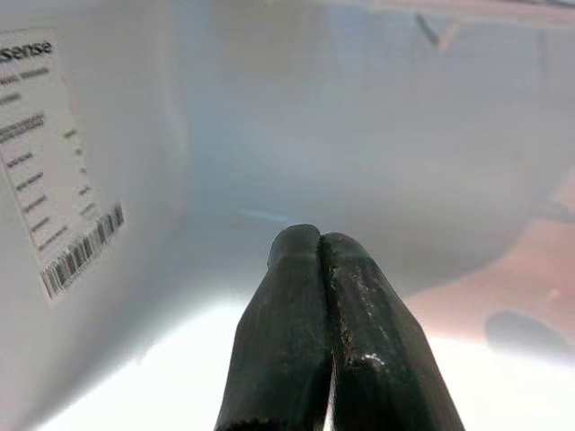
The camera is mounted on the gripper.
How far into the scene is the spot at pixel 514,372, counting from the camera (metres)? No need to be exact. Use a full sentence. The spot at pixel 514,372 has a depth from the camera of 0.22 metres.
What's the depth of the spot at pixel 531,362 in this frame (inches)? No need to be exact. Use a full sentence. The spot at pixel 531,362 lies at roughly 9 inches from the camera.
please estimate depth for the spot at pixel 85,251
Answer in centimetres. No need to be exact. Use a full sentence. The camera sees the spot at pixel 85,251 at a depth of 18 centimetres.
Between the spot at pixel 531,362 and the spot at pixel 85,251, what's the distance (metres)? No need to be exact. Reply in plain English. Straight-line distance, the spot at pixel 531,362 to the spot at pixel 85,251: 0.27 metres.
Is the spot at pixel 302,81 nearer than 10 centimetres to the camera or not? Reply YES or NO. NO
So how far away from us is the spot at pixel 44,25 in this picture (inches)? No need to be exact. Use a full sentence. The range from the camera to the spot at pixel 44,25 is 5 inches.
